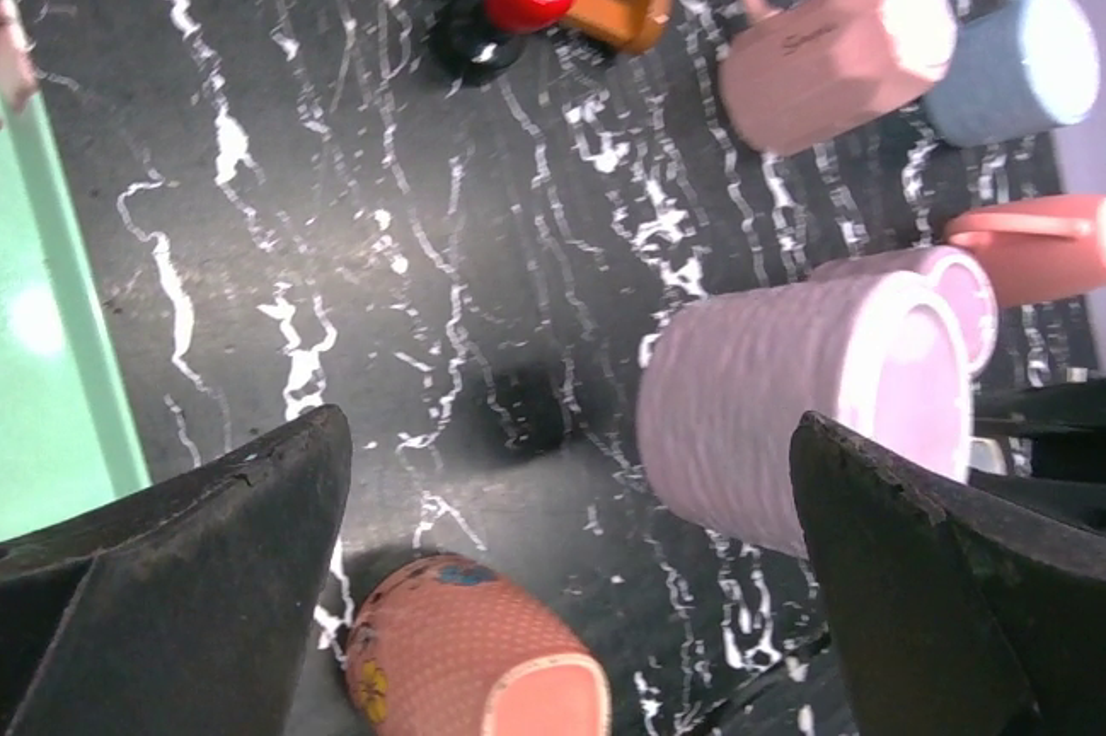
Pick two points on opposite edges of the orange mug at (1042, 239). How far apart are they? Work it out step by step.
Real span ~ 7.5 cm
Opposite edges: (1036, 197), (1052, 298)
Span in pixels = sqrt((1052 - 1036)**2 + (298 - 197)**2) = 102 px
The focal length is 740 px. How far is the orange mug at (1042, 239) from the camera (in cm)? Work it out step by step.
Distance from the camera = focal length * real span / span in pixels = 740 * 7.5 / 102 = 54.4 cm
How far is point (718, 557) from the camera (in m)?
0.427
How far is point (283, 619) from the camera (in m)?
0.114
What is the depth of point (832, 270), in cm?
47.6
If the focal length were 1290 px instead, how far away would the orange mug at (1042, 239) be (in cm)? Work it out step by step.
Distance from the camera = focal length * real span / span in pixels = 1290 * 7.5 / 102 = 94.9 cm
